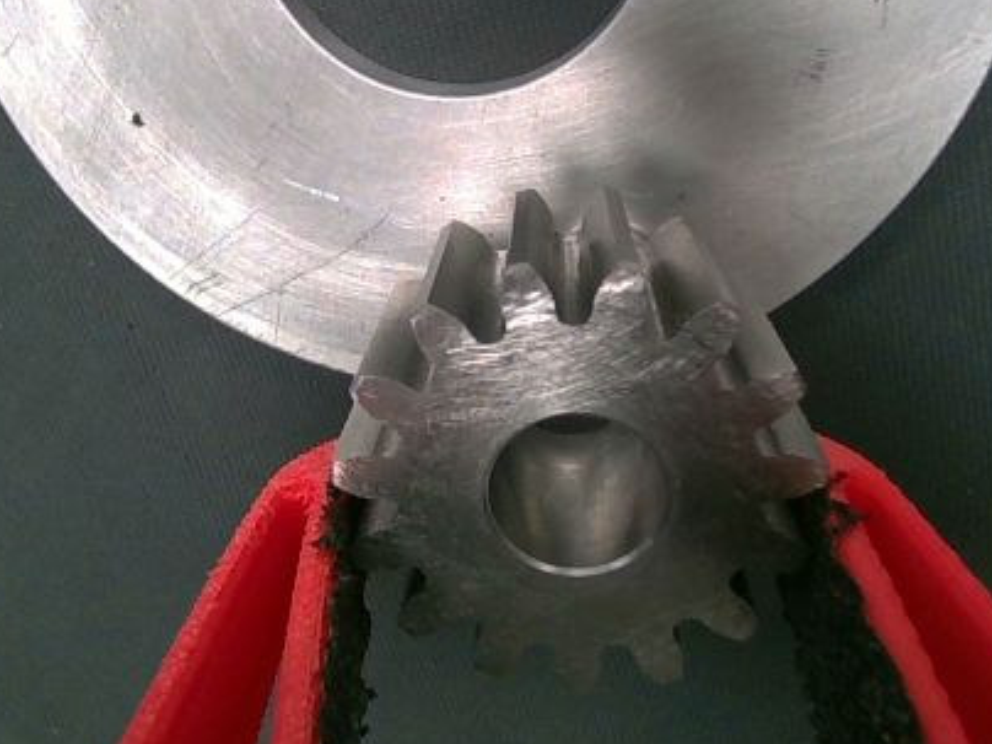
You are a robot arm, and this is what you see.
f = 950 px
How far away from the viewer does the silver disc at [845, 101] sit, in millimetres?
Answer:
I'd say 115 mm.
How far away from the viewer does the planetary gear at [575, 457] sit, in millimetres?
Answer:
I'd say 86 mm.
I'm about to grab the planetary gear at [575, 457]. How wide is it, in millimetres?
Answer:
About 40 mm.
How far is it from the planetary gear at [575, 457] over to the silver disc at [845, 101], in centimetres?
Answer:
That's roughly 5.9 cm.
